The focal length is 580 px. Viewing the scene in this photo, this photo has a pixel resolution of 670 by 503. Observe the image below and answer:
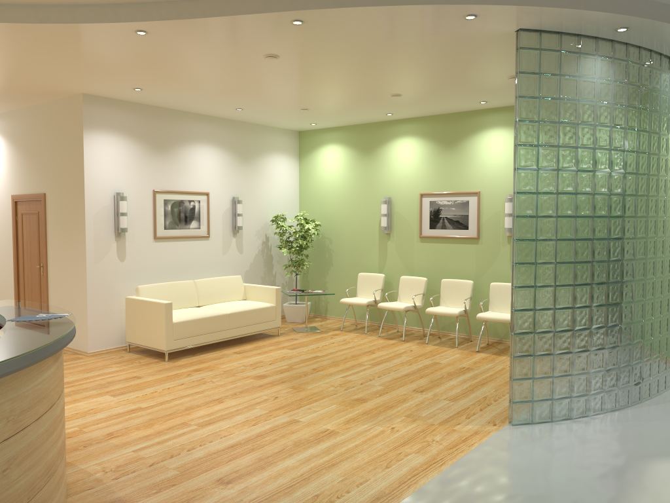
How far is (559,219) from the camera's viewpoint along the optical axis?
5.00 metres

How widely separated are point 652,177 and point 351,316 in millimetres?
5524

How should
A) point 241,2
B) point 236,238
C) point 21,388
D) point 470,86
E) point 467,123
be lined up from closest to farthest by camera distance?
point 21,388
point 241,2
point 470,86
point 467,123
point 236,238

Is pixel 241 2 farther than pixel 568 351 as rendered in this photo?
No

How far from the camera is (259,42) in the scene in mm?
5176

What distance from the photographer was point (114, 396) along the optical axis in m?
5.81

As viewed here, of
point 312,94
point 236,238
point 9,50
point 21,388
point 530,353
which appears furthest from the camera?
point 236,238

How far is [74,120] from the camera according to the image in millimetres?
7451

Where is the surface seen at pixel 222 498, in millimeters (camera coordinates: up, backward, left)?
(-1575, -3710, 717)

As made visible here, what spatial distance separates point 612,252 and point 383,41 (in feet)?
9.20

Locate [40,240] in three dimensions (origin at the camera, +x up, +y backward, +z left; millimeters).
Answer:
(161, -8180, 4146)

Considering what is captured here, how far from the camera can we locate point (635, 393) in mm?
5568

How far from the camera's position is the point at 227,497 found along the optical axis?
3.72 meters

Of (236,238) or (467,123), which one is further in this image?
(236,238)

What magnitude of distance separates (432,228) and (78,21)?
18.9 ft

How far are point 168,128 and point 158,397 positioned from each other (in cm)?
415

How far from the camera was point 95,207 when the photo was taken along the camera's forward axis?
7.51 metres

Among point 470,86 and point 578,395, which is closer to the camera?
point 578,395

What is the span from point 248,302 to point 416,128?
3714mm

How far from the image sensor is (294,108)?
27.3 ft

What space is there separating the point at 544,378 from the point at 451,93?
12.6 feet

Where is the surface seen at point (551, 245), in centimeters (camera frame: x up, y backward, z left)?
(5, -500, -187)

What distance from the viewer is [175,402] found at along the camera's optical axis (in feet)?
18.5
